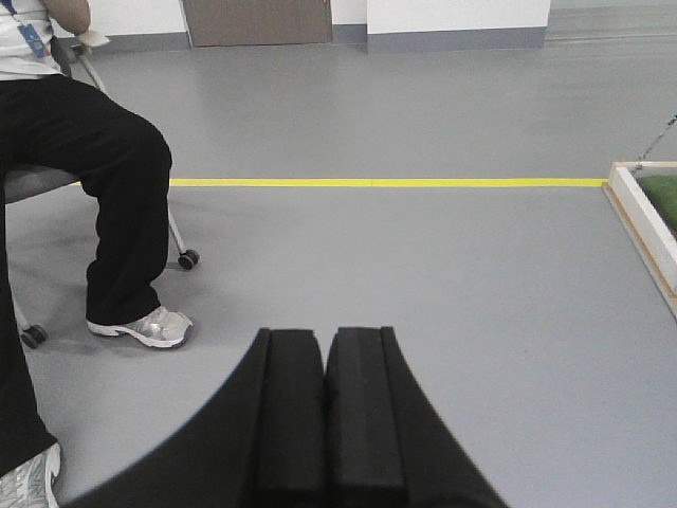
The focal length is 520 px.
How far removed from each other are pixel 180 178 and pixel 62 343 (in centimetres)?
85.0

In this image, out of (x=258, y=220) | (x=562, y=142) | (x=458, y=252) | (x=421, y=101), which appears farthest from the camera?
(x=421, y=101)

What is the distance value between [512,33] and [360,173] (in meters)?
1.572

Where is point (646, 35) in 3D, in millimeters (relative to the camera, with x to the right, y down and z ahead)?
(1749, -1064, 2914)

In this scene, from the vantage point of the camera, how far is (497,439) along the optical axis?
3.415 ft

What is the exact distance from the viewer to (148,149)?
116.5cm

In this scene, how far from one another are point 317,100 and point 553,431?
1923 millimetres

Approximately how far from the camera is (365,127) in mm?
2285

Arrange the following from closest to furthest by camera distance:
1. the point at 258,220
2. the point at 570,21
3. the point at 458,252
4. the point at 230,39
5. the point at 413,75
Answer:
the point at 458,252
the point at 258,220
the point at 413,75
the point at 570,21
the point at 230,39

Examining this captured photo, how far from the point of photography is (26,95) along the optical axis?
117.6cm

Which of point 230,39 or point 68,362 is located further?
point 230,39

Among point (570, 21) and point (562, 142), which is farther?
point (570, 21)

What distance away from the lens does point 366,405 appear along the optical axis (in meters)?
0.098

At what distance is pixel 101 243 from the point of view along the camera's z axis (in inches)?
48.63

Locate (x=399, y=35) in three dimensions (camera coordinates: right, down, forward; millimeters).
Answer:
(401, -1105, 3011)

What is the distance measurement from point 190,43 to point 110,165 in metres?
2.578

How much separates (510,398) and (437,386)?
151mm

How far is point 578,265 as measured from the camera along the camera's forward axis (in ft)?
4.714

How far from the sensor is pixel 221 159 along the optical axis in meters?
2.146

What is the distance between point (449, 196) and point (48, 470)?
1342 millimetres

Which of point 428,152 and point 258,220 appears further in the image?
point 428,152

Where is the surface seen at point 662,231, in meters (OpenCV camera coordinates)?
(0.868, 0.007, 1.378)

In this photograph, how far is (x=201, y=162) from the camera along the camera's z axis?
7.027 ft
